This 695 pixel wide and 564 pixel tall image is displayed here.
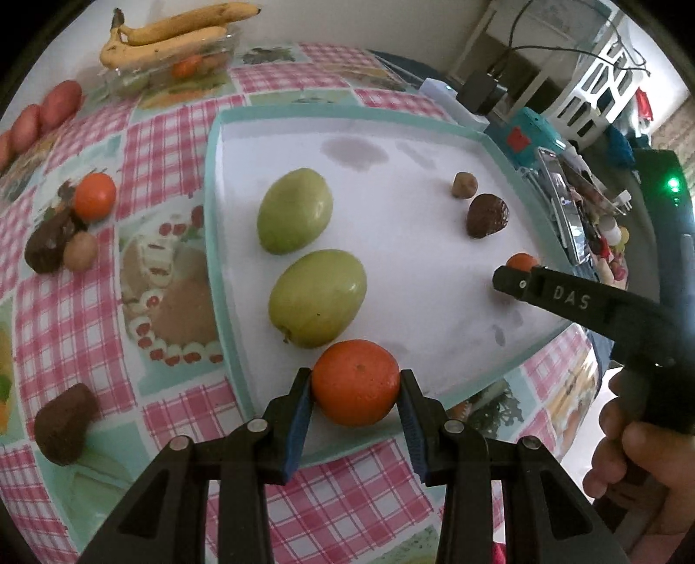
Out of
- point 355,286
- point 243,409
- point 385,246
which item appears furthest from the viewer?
point 385,246

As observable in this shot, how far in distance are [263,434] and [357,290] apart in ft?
0.235

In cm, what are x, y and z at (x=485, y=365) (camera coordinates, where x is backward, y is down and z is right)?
(-16.4, 4.1, 9.1)

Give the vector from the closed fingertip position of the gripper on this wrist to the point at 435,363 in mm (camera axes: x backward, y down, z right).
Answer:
(-23, 0, 51)

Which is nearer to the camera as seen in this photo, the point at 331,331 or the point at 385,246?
the point at 331,331

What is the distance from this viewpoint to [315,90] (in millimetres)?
214

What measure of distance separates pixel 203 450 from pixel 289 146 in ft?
0.678

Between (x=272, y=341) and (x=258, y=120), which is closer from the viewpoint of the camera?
(x=272, y=341)

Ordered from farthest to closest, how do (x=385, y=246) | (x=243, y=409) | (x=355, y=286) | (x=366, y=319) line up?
(x=385, y=246)
(x=366, y=319)
(x=355, y=286)
(x=243, y=409)

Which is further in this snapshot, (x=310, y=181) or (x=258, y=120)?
(x=258, y=120)

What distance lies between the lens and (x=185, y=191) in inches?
5.74

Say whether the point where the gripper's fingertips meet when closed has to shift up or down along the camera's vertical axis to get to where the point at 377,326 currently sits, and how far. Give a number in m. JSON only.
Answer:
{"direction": "up", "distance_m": 0.023}

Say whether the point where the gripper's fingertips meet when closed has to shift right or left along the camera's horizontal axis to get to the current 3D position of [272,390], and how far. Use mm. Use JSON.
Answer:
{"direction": "left", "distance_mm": 39}

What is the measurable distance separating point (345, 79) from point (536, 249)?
0.300 meters

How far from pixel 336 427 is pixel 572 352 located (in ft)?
0.809

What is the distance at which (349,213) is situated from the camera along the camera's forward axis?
0.172 m

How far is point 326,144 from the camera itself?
192 mm

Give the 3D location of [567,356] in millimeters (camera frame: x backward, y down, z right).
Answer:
(-197, 51, 214)

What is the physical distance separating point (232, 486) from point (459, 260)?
19.3 centimetres

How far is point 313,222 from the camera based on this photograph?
128 millimetres

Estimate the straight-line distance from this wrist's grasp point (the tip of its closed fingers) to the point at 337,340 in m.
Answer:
0.020

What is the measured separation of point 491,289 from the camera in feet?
0.617

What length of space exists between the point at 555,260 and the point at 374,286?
0.207 m

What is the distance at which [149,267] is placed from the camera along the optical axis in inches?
4.89

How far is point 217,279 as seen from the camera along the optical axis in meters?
0.110

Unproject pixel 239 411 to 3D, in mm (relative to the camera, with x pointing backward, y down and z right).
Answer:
(-116, 53, -55)

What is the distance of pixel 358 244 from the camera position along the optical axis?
0.165 m
